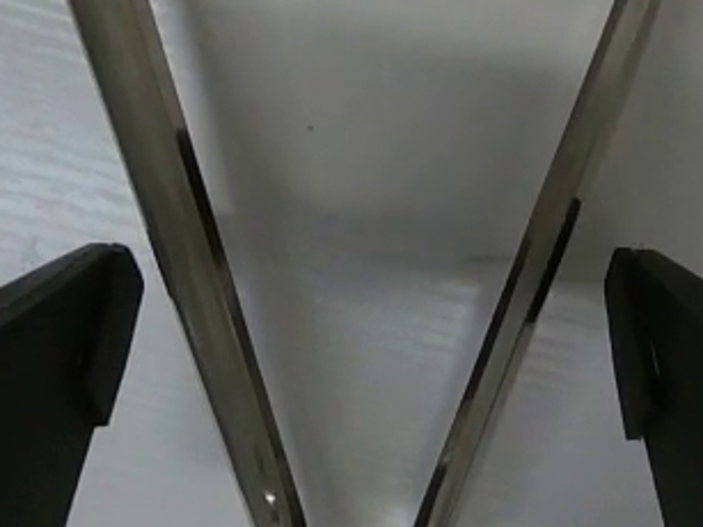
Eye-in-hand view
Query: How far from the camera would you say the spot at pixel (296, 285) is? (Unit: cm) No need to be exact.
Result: 16 centimeters
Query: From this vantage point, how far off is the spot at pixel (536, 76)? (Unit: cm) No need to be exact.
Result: 14 centimeters
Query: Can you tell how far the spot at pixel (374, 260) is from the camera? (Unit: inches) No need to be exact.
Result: 6 inches
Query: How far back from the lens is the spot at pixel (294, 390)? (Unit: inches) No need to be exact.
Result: 7 inches
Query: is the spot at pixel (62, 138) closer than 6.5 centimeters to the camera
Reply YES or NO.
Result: NO
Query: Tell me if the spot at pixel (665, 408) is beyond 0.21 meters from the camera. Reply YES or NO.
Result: NO
